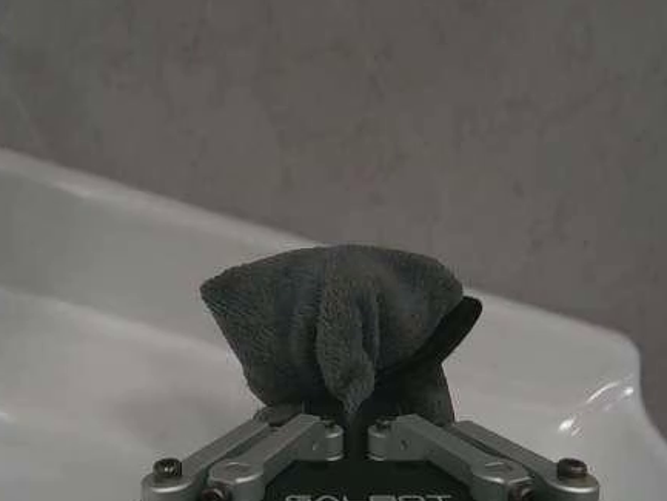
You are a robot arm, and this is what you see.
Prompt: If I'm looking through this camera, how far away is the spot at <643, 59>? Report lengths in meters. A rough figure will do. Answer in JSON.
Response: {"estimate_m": 0.33}

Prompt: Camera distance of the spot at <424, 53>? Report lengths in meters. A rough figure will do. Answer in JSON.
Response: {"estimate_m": 0.32}

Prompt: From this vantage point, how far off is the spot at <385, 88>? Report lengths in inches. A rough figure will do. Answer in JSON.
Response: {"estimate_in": 13}

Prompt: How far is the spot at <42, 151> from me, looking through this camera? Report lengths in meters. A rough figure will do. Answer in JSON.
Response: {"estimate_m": 0.33}

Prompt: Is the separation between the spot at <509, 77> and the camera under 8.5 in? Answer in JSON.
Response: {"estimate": false}

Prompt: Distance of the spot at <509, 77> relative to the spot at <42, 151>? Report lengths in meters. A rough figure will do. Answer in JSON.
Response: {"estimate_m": 0.26}

